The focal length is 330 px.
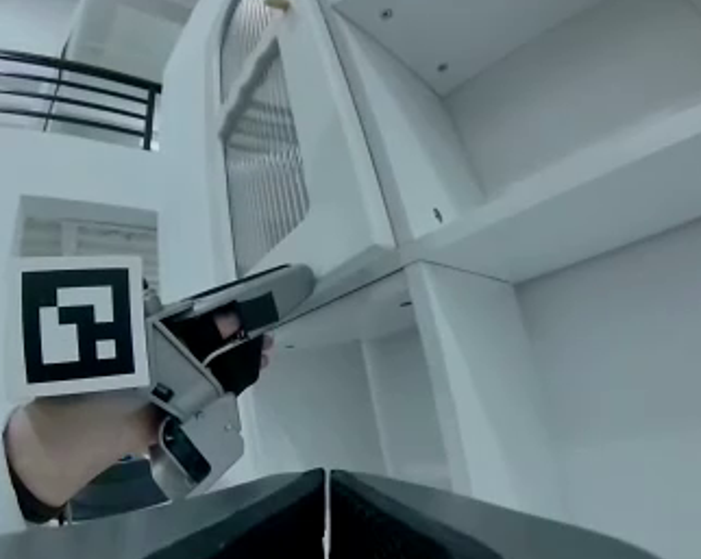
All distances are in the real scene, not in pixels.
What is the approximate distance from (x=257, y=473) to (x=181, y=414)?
0.27 m

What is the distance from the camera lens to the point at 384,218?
243 millimetres

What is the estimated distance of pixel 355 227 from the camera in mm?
250

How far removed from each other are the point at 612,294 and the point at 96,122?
2715 millimetres

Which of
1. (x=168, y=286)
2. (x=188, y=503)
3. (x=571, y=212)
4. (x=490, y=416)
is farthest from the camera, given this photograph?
(x=168, y=286)

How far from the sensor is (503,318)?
320 millimetres

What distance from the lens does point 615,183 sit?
16.6cm

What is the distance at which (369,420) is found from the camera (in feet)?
1.64

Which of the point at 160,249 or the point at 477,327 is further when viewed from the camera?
the point at 160,249

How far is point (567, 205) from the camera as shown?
188mm

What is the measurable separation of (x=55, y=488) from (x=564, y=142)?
566 mm

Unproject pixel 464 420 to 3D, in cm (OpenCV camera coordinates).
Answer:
(7.8, 9.4, 20.4)

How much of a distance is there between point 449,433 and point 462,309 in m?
0.10

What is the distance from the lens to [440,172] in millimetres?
337

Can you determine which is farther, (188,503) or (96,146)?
(96,146)

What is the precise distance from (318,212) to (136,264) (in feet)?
0.56

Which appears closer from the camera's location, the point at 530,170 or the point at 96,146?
the point at 530,170

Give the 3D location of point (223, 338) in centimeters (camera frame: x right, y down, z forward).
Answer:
(-7.4, 3.4, 18.2)

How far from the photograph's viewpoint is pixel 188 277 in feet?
4.05

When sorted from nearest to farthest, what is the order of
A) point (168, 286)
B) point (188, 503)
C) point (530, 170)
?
point (188, 503)
point (530, 170)
point (168, 286)

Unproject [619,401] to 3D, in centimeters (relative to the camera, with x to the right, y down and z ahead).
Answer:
(30.0, 12.7, 29.5)

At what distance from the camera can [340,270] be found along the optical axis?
0.26 metres

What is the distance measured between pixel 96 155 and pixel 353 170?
80.51 inches
